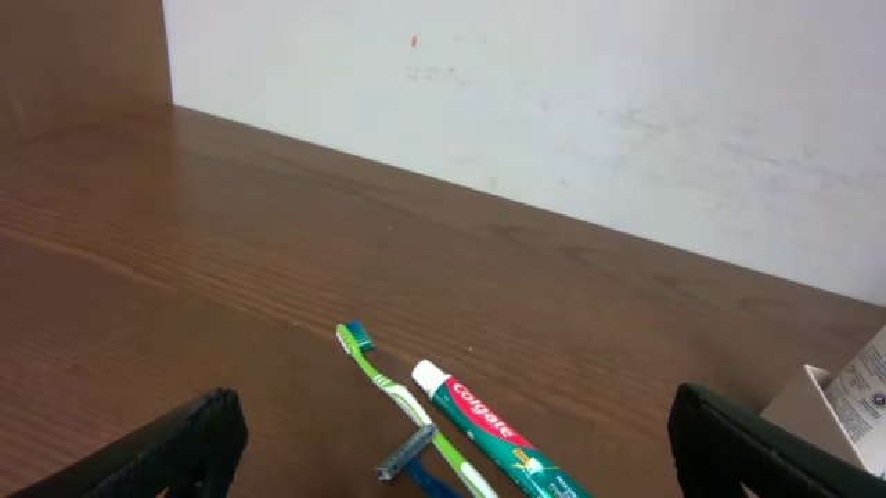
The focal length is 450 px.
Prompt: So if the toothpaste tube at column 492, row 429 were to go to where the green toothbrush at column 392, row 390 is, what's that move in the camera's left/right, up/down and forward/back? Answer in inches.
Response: 2.5 in to the left, 0.6 in up, 0.9 in forward.

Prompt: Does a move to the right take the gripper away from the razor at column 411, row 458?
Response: Yep.

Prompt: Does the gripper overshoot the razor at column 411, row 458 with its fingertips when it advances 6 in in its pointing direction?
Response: Yep.

